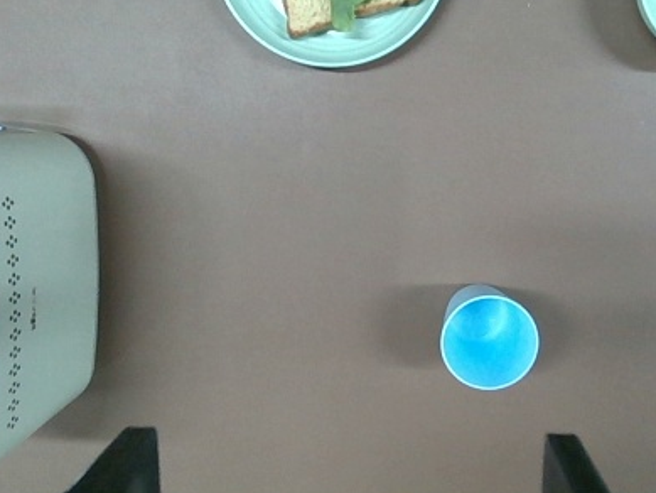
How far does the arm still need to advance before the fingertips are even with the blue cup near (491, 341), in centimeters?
To be level with the blue cup near (491, 341), the gripper must still advance 41.1 cm.
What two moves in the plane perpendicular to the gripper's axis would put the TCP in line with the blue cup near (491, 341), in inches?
The sideways and vertical offset from the gripper's axis to the blue cup near (491, 341) is 3.8 in right and 3.2 in down.
